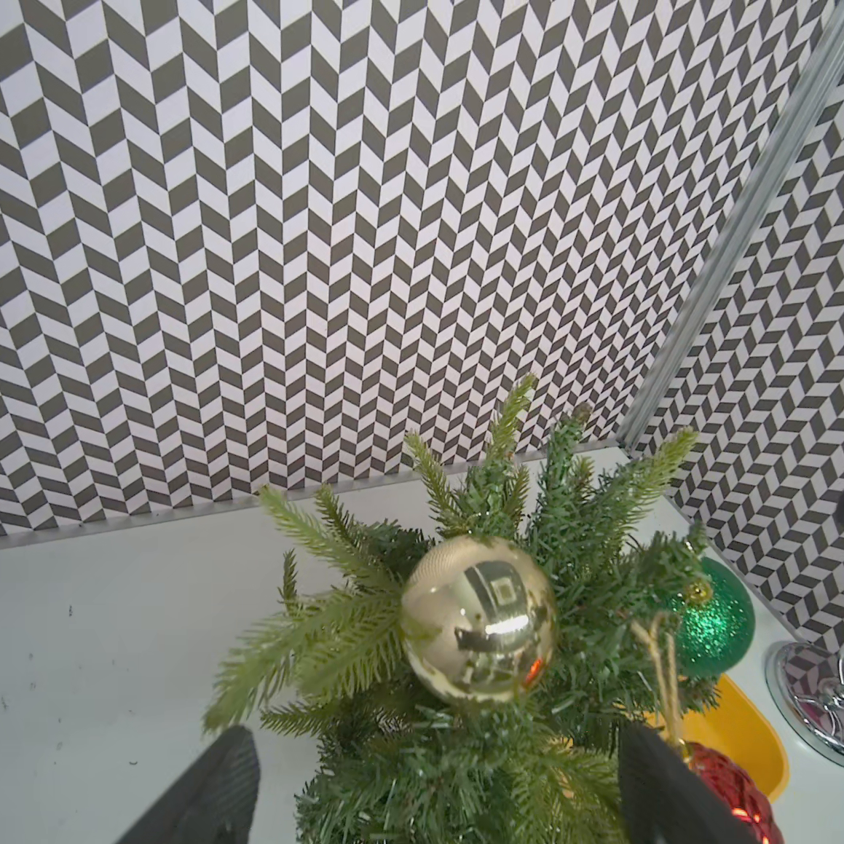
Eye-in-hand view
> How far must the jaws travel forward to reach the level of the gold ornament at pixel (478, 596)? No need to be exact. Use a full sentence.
Along the gripper's pointing direction, the gold ornament at pixel (478, 596) lies ahead of the fingertips by 6 centimeters.
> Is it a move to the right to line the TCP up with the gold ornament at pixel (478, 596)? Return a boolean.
True
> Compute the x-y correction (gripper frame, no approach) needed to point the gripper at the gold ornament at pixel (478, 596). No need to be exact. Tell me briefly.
You'd move 2 centimeters to the right and 2 centimeters down.
